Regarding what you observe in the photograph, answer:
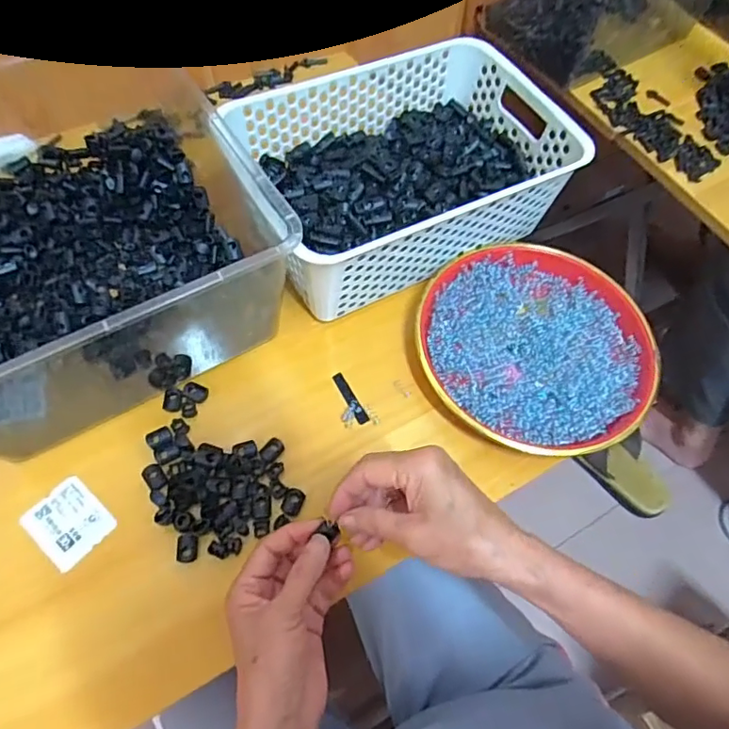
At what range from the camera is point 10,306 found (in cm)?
47.8

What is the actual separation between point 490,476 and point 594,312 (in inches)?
7.87

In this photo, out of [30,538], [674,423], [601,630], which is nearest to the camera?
[601,630]

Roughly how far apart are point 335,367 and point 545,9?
61.5 centimetres

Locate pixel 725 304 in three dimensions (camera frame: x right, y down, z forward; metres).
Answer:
(0.512, -0.085, 0.749)

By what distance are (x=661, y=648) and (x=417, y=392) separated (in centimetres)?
25.7

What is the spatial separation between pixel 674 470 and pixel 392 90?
0.836 metres

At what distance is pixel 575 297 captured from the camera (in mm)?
529

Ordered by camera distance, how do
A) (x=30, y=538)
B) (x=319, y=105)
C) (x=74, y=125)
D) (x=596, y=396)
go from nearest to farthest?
(x=30, y=538) < (x=596, y=396) < (x=319, y=105) < (x=74, y=125)

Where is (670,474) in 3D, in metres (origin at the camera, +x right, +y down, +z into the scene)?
(0.561, 0.202, 0.971)

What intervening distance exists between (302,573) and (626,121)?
0.661m

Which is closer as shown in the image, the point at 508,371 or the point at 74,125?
the point at 508,371

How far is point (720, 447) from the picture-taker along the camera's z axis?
1.260 m

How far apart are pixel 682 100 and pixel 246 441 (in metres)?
0.725

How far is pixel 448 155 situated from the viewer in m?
0.532

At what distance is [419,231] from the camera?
452 mm

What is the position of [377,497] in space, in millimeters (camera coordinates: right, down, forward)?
(9, 92, 367)

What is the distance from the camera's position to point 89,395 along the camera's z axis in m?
0.438

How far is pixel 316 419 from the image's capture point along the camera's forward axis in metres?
0.463

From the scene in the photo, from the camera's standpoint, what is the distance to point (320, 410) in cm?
46.9

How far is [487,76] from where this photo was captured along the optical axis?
56.4 cm

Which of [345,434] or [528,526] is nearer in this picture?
[345,434]
